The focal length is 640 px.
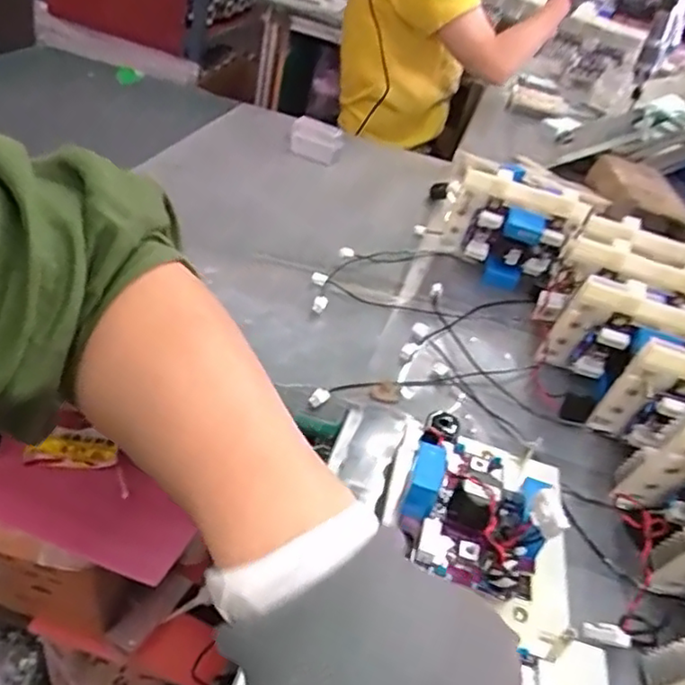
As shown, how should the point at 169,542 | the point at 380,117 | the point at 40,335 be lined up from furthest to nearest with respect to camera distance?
the point at 380,117, the point at 169,542, the point at 40,335

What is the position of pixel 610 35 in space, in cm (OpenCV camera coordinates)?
(71.9, -82.2, 170.3)

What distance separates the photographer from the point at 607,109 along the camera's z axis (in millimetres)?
1357

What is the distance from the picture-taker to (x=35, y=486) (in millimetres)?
847

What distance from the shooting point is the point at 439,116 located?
4.483ft

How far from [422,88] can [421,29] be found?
0.548 feet

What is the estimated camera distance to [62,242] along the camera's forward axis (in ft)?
0.888

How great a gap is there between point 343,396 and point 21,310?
28.0 cm

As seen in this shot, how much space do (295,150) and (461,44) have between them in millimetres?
482

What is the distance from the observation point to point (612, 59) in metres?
1.652

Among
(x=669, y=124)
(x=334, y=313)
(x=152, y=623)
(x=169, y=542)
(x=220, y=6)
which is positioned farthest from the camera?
(x=220, y=6)

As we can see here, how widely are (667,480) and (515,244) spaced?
0.972ft

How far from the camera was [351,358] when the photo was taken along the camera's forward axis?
1.776 feet

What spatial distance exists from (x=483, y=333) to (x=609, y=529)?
20.8 centimetres

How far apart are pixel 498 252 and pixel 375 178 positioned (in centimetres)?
22.0

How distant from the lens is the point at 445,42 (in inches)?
47.65

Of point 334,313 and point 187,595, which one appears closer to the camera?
point 334,313

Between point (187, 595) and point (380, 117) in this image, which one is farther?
point (380, 117)

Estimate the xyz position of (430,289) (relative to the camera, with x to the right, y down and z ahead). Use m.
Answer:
(0.089, -0.054, 0.647)

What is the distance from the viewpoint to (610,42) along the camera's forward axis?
1.694 metres

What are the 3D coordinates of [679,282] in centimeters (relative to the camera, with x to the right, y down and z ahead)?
(29.5, -5.2, 55.6)

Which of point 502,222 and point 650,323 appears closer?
point 650,323

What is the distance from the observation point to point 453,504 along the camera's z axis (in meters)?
0.371
